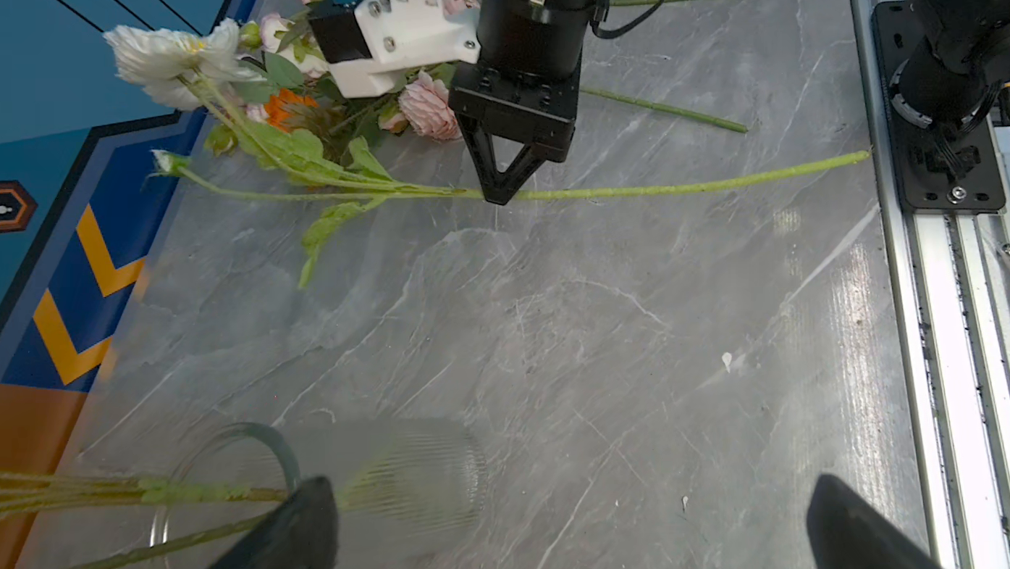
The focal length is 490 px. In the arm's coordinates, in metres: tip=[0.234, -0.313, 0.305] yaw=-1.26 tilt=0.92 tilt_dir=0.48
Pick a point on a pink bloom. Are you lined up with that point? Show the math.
Pink bloom: at (425, 106)
Spot straight below the gripper: (654, 477)
Gap right in the image ≈ -0.189 m
Gap up in the image ≈ 0.299 m
Image right, in the arm's axes = (cos(yaw), sin(yaw)) = (cos(-1.26), sin(-1.26)) = (0.306, -0.952)
Image up, in the arm's axes = (-sin(yaw), cos(yaw)) = (0.952, 0.306)
Move = gap right × image right + gap up × image up = -0.189 × (0.306, -0.952) + 0.299 × (0.952, 0.306) = (0.227, 0.271) m
New position = tip + move = (0.234, -0.313) + (0.227, 0.271) = (0.461, -0.042) m
Distance to move = √(0.227² + 0.271²) = 0.354 m
Lined up (within 0.02 m)? 0.354 ≥ 0.02, so no
